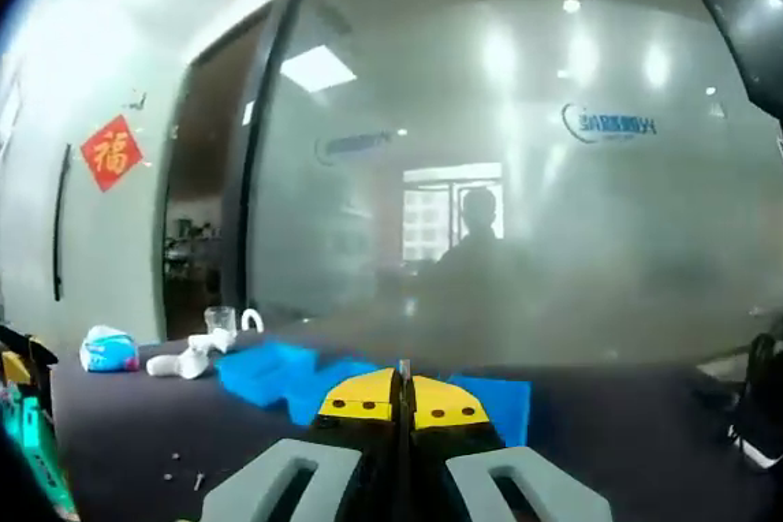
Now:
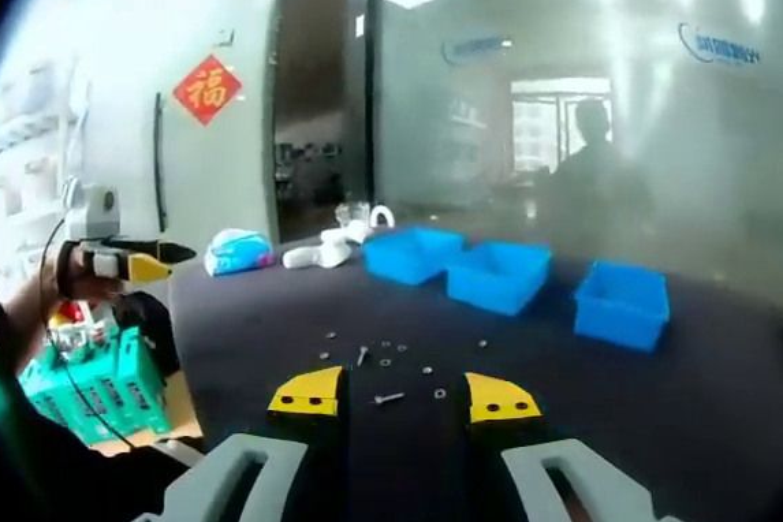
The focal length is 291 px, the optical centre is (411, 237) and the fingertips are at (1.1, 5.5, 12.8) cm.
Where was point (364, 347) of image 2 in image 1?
[201, 474]
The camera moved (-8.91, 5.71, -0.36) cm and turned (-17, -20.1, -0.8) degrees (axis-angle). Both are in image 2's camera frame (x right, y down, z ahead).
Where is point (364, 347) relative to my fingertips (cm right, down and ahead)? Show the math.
Same point in image 1: (201, 474)
Lens distortion: too large to triangulate
Estimated depth: about 29.4 cm
Right of the camera: about -5.0 cm
Down from the camera: about 11.8 cm
Offset = (right, down, depth) - fingertips = (-5.0, 11.8, 29.4) - (1.1, 5.5, 12.8) = (-6.1, 6.3, 16.6) cm
Between the fingers? no
